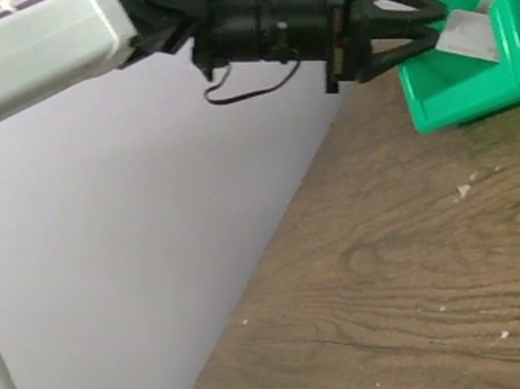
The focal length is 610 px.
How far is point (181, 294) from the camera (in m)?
0.800
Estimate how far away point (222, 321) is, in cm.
82.8
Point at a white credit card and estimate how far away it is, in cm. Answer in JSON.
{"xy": [467, 33], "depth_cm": 51.5}
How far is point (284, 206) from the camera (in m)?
0.884
